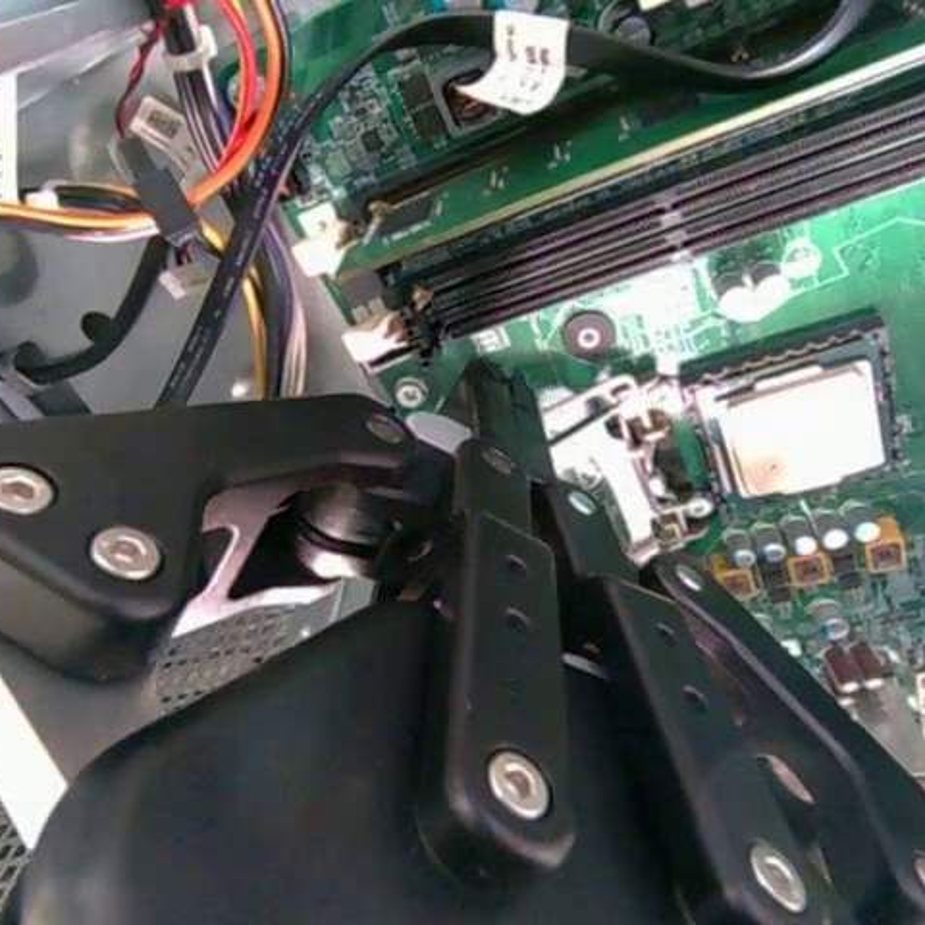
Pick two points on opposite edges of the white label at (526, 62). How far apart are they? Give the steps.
True size ≈ 1.3 cm
Edge pixels: (495, 47), (563, 81)
Apparent size = sqrt((563 - 495)^2 + (81 - 47)^2) = 76 px
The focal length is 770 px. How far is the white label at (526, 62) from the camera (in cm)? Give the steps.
Distance = focal length * true size / apparent size = 770 * 1.3 / 76 = 13.2 cm
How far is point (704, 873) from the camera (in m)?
0.07
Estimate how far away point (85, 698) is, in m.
0.07
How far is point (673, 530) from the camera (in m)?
0.20
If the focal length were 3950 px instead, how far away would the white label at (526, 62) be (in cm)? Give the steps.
Distance = focal length * true size / apparent size = 3950 * 1.3 / 76 = 67.6 cm
